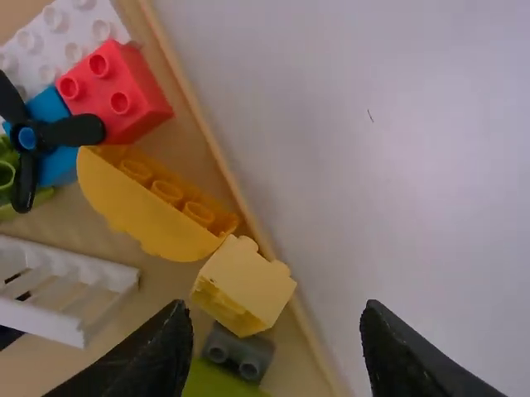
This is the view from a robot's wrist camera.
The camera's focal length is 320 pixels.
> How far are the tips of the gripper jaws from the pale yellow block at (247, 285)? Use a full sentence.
From the end effector fingertips to the pale yellow block at (247, 285) it is 25 millimeters.
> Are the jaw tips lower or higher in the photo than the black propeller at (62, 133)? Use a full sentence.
The jaw tips are lower in the photo.
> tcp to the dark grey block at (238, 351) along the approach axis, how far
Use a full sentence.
The forward distance from the fingertips along the gripper's pointing direction to the dark grey block at (238, 351) is 29 millimeters.
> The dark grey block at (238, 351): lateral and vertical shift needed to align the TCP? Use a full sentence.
Pointing the fingers straight at the dark grey block at (238, 351) calls for a shift of 16 millimeters left and 50 millimeters down.
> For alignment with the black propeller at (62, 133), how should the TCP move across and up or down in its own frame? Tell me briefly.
Move the gripper 84 millimeters left and 41 millimeters up.
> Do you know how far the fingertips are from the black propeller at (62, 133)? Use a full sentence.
The gap from the gripper tips to the black propeller at (62, 133) is around 109 millimeters.
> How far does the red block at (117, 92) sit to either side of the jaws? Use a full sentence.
Measured left/right from the fingertips, the red block at (117, 92) sits 60 millimeters left.
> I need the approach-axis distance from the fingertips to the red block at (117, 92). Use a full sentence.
The red block at (117, 92) lies ahead of the gripper tips, along the gripper axis, by 59 millimeters.
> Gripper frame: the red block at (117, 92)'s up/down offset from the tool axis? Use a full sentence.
In gripper coordinates, the vertical delta from the gripper's pointing axis to the red block at (117, 92) is 56 millimeters up.
